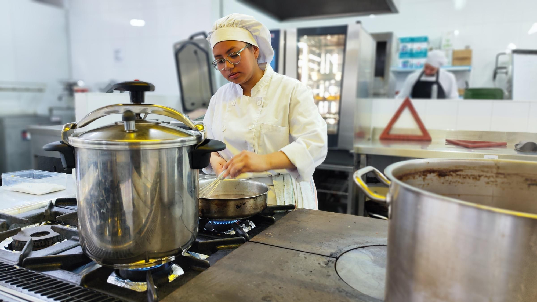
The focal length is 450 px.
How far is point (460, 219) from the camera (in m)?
0.633
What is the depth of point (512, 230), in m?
0.616
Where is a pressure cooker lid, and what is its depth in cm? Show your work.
Position in the image: (135, 136)
Endpoints: (67, 138), (201, 135)
Apparent size = sqrt((201 - 67)^2 + (138 - 135)^2) = 134 px
Real size: about 26.4 cm
Distance from the camera = focal length * real size / apparent size = 450 * 26.4 / 134 = 88.7 cm
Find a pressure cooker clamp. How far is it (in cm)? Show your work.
Position in the image: (133, 110)
Endpoints: (64, 126), (202, 123)
Apparent size = sqrt((202 - 64)^2 + (126 - 123)^2) = 138 px
Real size: about 29.3 cm
Distance from the camera = focal length * real size / apparent size = 450 * 29.3 / 138 = 95.5 cm
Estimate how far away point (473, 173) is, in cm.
91.2
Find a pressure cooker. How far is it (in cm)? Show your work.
Position in the image: (135, 180)
Endpoints: (135, 80), (137, 267)
Apparent size = sqrt((137 - 135)^2 + (267 - 80)^2) = 187 px
Real size: about 37.1 cm
Distance from the camera = focal length * real size / apparent size = 450 * 37.1 / 187 = 89.3 cm
